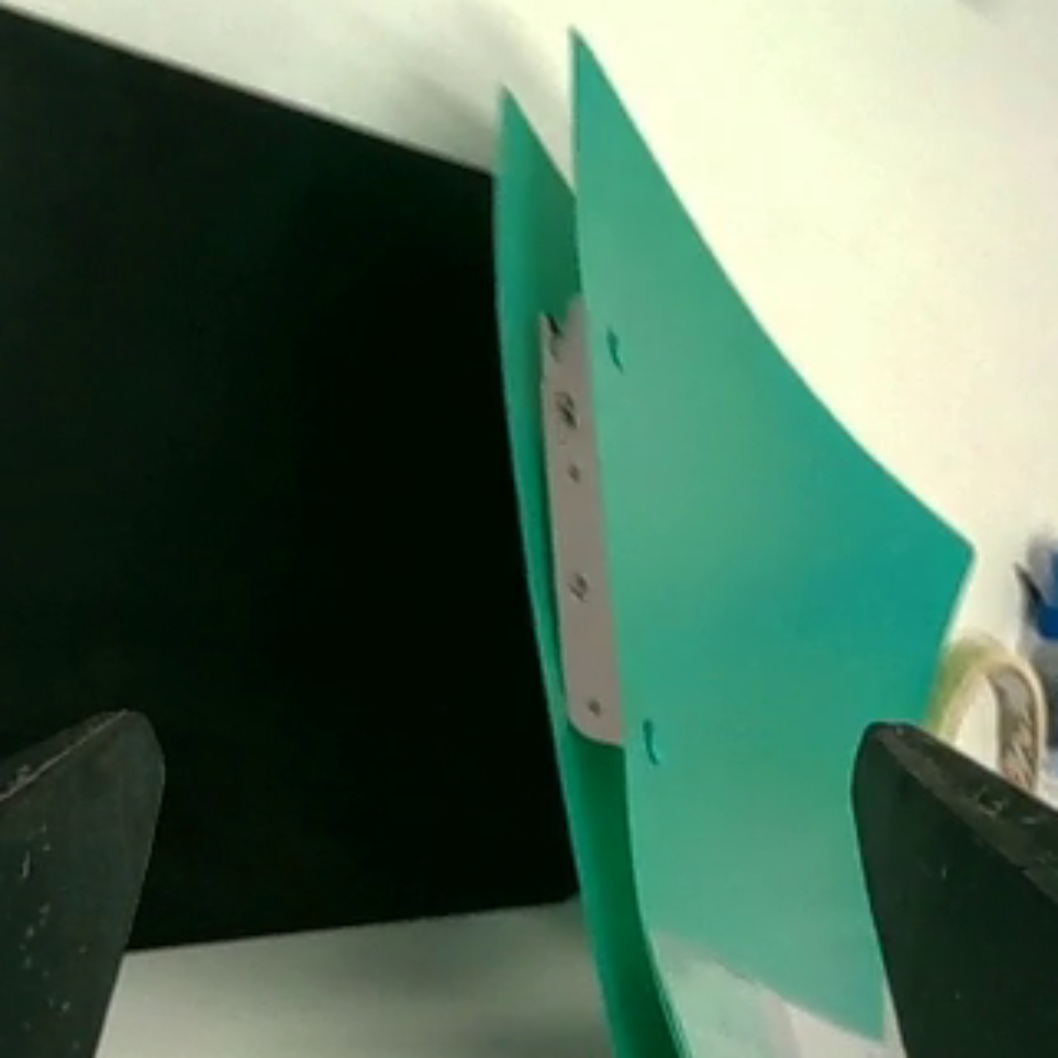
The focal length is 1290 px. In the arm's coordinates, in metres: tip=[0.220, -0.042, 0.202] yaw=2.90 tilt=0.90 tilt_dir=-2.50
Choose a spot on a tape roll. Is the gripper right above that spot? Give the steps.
Tape roll: at (980, 670)
Spot straight below the gripper: (26, 520)
Gap right in the picture ≈ 0.361 m
Gap up in the picture ≈ -0.098 m
Picture right, in the arm's axes = (cos(yaw), sin(yaw)) = (cos(2.90), sin(2.90)) = (-0.971, 0.239)
Picture up, in the arm's axes = (-sin(yaw), cos(yaw)) = (-0.239, -0.971)
Move = gap right · picture right + gap up · picture up = 0.361 · (-0.971, 0.239) + (-0.098) · (-0.239, -0.971) = (-0.327, 0.181) m
New position = tip + move = (0.220, -0.042) + (-0.327, 0.181) = (-0.107, 0.139) m
Distance to move = √((-0.327)² + 0.181²) = 0.374 m
Lined up (within 0.02 m)? 0.374 ≥ 0.02, so no
